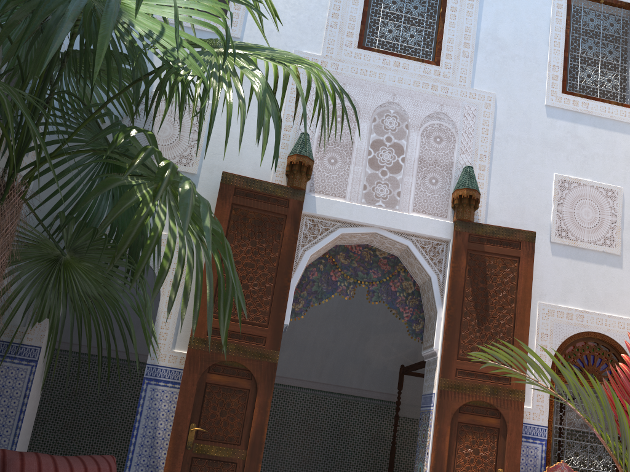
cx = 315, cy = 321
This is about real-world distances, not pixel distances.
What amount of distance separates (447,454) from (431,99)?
259 cm

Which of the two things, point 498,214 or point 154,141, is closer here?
point 154,141

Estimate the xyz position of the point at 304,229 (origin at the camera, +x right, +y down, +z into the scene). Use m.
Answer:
(-0.07, -0.64, 3.74)

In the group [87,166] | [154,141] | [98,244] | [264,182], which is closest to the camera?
[154,141]

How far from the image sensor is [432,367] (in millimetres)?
3756

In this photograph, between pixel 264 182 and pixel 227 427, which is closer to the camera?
pixel 227 427

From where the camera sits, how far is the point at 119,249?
9.49ft

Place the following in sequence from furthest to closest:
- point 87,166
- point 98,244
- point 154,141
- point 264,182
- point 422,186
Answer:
point 422,186, point 264,182, point 87,166, point 98,244, point 154,141

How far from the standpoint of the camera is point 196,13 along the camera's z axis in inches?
76.4

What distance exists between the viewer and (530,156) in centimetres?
406

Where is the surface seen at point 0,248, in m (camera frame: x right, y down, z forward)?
(-1.33, -0.31, 2.28)

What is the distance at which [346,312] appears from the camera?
6.52 metres

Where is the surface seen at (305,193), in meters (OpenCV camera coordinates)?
(-0.07, -0.90, 3.78)

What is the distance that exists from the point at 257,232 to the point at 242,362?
0.88 meters

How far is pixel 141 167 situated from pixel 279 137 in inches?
25.7

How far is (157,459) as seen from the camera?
333 cm

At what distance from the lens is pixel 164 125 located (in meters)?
3.73

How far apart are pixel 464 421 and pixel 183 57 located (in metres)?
2.67

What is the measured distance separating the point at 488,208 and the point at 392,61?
132 centimetres

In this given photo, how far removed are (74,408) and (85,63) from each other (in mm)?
4184

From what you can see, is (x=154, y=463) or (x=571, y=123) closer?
(x=154, y=463)

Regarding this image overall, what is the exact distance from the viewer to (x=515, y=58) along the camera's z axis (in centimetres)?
421

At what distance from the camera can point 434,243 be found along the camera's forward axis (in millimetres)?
3842
